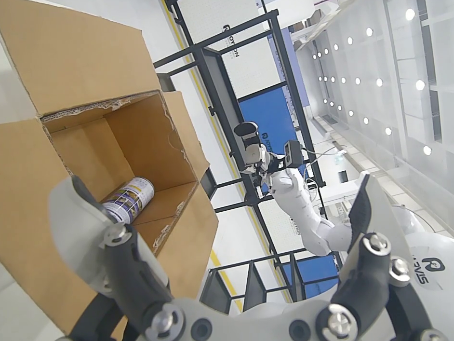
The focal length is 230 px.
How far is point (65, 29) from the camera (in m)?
0.270
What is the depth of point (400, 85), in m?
4.791
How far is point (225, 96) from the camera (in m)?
1.151
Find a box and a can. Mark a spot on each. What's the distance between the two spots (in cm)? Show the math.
Box: at (105, 125), depth ≈ 52.0 cm
Can: at (131, 197), depth ≈ 46.0 cm
Offset in the image plane ≈ 18.3 cm
Depth offset = 52.0 - 46.0 = 6.0 cm
Total distance = √(offset in the image plane² + depth offset²) = √(18.3² + 6.0²) = 19.3 cm
